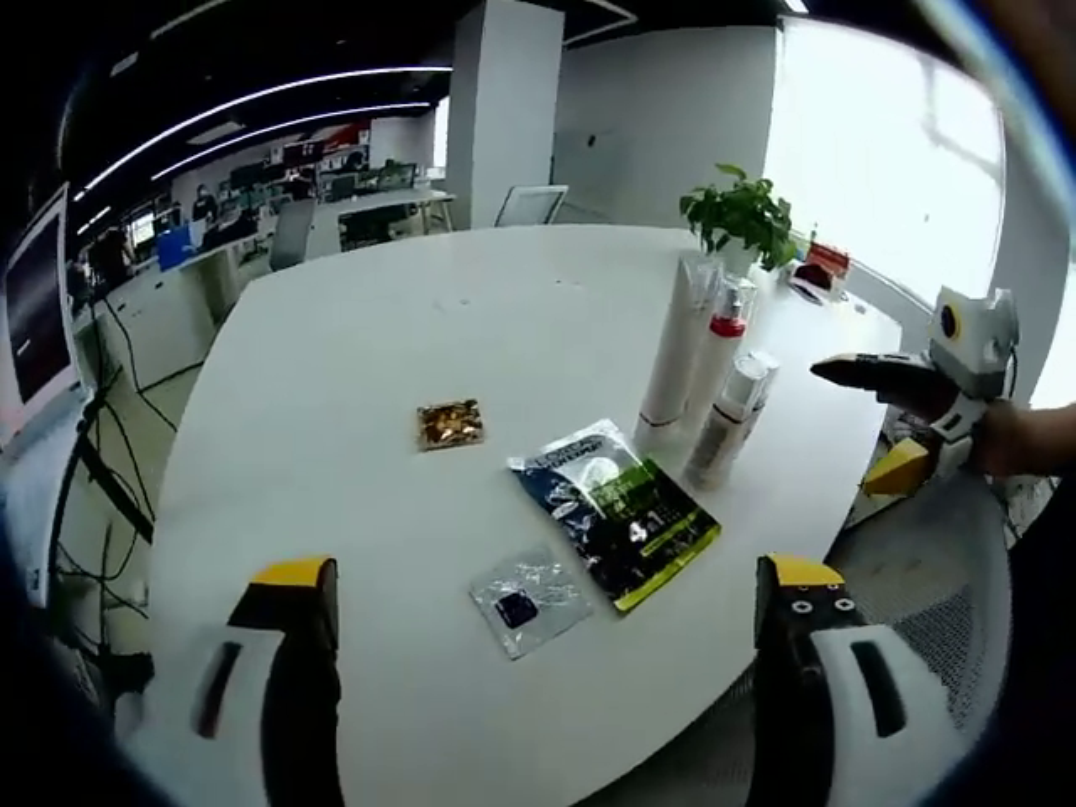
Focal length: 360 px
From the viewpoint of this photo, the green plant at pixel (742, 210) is 78.9 cm away.
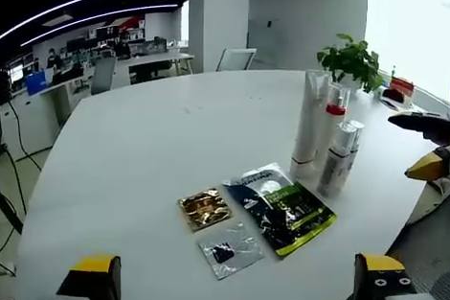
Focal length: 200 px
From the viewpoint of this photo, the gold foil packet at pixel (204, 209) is 29.0 cm away.
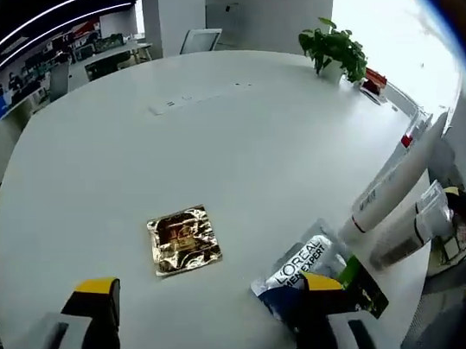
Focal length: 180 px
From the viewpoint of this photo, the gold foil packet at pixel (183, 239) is 17.7 cm away.
